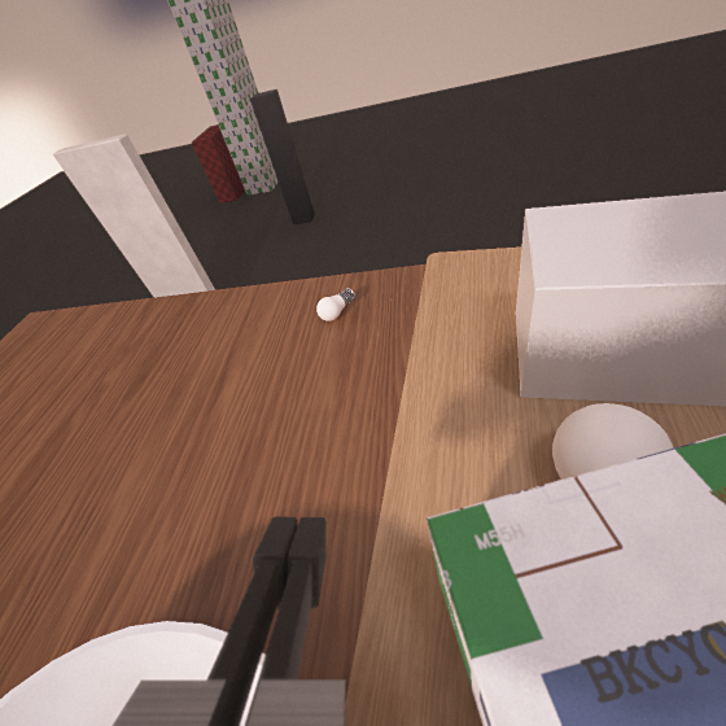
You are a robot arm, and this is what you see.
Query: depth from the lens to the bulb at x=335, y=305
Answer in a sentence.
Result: The bulb at x=335, y=305 has a depth from the camera of 0.31 meters.
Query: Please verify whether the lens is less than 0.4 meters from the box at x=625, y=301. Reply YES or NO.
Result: YES.
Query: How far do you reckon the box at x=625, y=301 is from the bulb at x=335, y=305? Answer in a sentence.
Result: The direct distance between the box at x=625, y=301 and the bulb at x=335, y=305 works out to 0.20 meters.
